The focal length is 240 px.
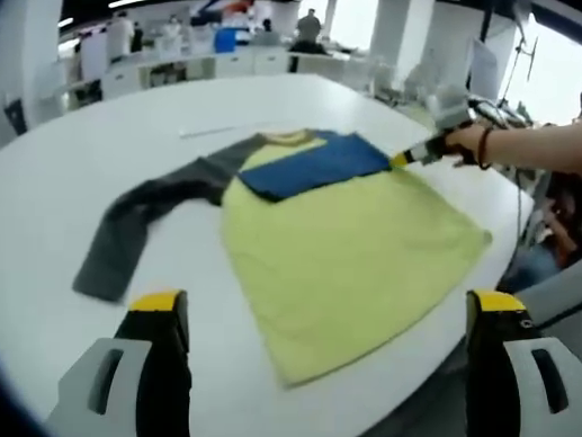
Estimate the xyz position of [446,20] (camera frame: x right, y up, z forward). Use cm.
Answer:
(300.0, 395.8, 279.0)

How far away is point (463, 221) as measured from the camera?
12.88 inches

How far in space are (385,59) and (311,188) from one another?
176.17 inches

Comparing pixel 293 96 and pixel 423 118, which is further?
pixel 423 118

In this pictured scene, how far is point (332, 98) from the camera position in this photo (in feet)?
2.534

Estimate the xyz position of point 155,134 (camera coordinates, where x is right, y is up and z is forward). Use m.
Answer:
(-0.323, 0.182, 0.472)

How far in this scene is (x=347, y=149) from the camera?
0.466 meters

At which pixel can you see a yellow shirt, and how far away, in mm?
(339, 255), 273 mm

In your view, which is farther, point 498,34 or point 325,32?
point 325,32

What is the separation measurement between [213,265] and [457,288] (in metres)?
0.292

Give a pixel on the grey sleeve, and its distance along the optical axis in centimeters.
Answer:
[125, 232], 26.5 centimeters

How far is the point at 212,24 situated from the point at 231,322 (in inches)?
260.07

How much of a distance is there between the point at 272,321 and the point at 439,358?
17.0 cm

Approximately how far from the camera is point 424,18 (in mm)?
2709

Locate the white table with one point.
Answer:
(25, 187)

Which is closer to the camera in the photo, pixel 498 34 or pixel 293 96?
pixel 293 96

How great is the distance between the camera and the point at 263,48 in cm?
243.9

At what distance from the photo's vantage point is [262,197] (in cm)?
33.8

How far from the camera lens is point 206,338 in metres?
0.192

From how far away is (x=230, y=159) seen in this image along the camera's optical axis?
404 millimetres
